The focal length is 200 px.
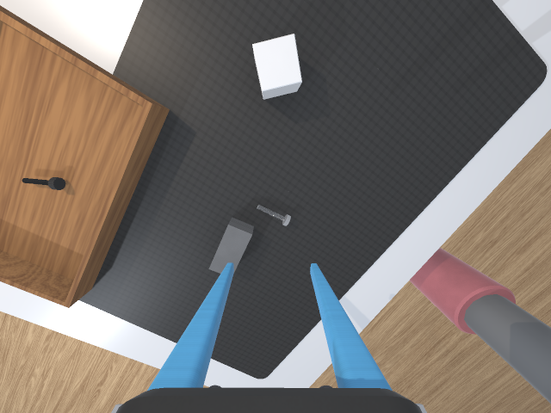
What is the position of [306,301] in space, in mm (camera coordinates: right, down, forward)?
(47, 144, 305)

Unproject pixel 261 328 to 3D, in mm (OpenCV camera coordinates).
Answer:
(-22, 191, 318)

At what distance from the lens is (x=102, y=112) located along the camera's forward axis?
218mm

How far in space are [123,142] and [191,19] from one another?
146mm

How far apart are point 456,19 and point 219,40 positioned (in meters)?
0.242

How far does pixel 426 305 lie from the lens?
1.140 metres

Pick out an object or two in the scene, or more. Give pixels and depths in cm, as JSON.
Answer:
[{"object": "bolt", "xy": [276, 215], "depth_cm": 25.3}, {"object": "block", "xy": [232, 245], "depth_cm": 24.5}, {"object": "tray", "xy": [71, 147], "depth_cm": 22.7}]

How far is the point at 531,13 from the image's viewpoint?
0.209m

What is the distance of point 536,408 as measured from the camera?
57.23 inches

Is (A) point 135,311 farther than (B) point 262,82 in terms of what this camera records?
Yes

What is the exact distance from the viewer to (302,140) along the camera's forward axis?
236mm

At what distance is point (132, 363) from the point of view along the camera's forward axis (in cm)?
119.8

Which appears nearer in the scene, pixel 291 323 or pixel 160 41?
pixel 160 41

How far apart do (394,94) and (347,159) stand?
0.084 m

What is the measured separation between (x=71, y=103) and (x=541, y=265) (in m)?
1.906

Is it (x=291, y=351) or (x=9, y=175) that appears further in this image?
(x=291, y=351)

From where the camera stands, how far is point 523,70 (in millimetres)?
222

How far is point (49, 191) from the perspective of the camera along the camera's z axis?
0.791 feet
